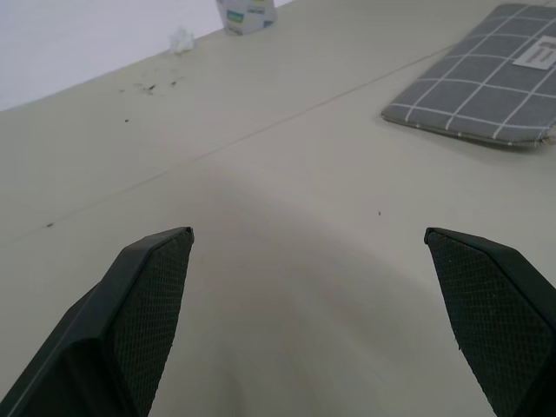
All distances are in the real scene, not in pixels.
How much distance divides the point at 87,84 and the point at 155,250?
59.4 centimetres

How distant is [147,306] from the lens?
2.70 inches

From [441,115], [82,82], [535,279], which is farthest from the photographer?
[82,82]

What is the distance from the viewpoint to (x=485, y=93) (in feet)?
0.838

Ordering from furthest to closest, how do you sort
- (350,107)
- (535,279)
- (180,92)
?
(180,92)
(350,107)
(535,279)

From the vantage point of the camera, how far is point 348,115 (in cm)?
30.9

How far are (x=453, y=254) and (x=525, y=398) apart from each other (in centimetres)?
3.3

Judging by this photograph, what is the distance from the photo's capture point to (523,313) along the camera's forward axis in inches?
2.45

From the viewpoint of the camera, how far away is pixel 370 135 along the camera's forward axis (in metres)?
0.280

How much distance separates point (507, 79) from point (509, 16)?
0.404 ft

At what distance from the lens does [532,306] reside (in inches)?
2.39

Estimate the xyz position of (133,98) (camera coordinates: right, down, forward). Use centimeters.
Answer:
(-19.6, -15.2, 45.9)

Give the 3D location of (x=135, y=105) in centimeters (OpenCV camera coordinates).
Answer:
(-18.4, -13.6, 43.9)

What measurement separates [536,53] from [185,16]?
0.509m

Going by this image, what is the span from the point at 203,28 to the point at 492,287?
640mm

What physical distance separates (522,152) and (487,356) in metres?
0.206

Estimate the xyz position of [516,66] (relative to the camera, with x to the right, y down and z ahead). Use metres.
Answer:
(0.187, -0.114, 0.266)

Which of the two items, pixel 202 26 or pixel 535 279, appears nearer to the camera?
pixel 535 279

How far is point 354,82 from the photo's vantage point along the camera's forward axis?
1.156 ft

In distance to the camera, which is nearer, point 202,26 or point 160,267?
point 160,267

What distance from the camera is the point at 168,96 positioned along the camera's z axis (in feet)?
1.436

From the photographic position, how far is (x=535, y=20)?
313 mm

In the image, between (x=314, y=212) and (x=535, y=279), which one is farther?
(x=314, y=212)
